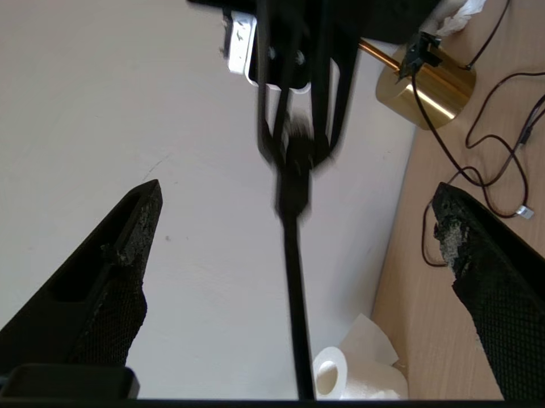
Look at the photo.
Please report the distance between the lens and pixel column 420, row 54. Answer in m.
0.559 m.
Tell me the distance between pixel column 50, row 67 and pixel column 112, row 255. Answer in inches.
20.0 in
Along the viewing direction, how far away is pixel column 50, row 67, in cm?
I'd say 47.9 cm.
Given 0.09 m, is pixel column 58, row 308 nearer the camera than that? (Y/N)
Y.
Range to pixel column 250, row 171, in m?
It's 0.557 m away.
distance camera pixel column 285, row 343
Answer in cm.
The depth is 52.6 cm.
